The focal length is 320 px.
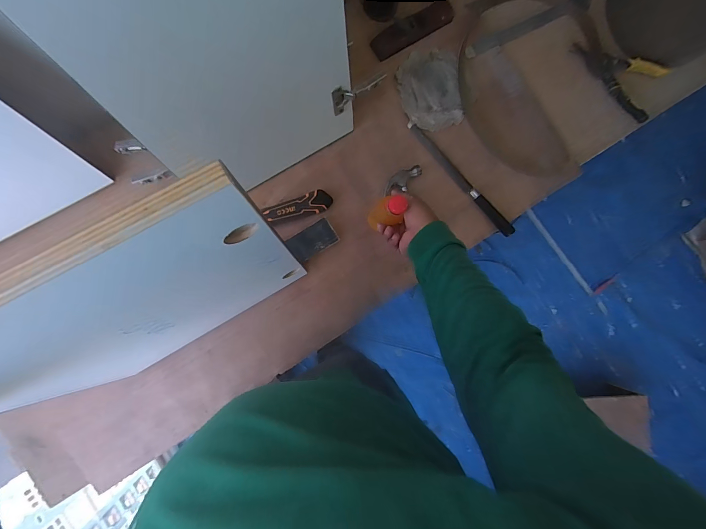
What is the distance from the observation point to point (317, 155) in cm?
69.0

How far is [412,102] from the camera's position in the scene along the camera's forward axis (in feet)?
2.340

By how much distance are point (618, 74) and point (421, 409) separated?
1.143 m

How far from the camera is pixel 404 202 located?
514mm

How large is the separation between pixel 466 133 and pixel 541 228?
89.9 centimetres

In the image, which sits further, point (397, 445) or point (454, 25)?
point (454, 25)

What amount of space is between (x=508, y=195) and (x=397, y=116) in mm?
299

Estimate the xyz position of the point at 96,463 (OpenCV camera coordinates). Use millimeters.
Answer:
(-499, 388, 627)

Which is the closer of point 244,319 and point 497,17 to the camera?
point 244,319

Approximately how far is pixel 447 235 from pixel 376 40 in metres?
0.528

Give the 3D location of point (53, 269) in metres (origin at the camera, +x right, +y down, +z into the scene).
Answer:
(-0.186, 0.003, 0.200)

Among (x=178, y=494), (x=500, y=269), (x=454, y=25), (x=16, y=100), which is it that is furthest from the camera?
(x=500, y=269)

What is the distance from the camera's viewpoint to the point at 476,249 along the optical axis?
4.550 feet

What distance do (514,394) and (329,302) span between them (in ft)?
1.460

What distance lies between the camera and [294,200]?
26.39 inches

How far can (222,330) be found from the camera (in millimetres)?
656

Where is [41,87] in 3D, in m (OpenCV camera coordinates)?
(-0.555, -0.315, 0.575)

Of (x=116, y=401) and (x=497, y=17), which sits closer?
(x=116, y=401)

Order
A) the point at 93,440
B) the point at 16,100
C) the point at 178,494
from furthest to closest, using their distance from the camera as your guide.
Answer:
the point at 93,440, the point at 16,100, the point at 178,494

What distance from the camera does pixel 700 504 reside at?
16.6 centimetres

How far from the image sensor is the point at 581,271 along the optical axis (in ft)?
4.452

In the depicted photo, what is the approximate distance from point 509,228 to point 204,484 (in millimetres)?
683

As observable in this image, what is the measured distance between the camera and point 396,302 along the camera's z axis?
1.257m
